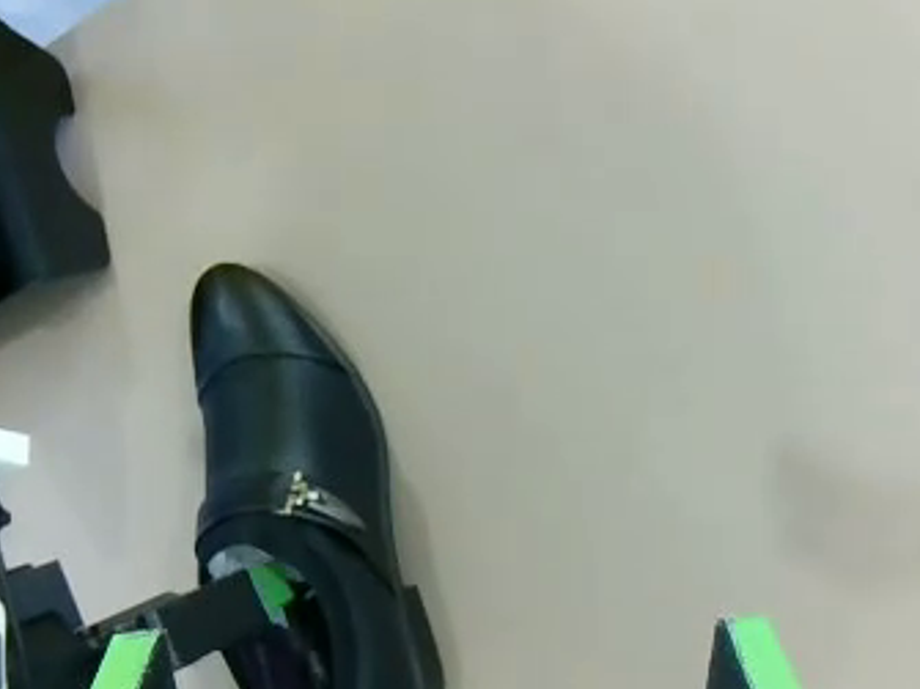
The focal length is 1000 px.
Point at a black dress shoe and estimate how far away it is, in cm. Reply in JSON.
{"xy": [339, 684], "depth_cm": 43.5}
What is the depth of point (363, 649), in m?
0.44
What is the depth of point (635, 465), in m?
0.46
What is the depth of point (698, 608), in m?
0.44
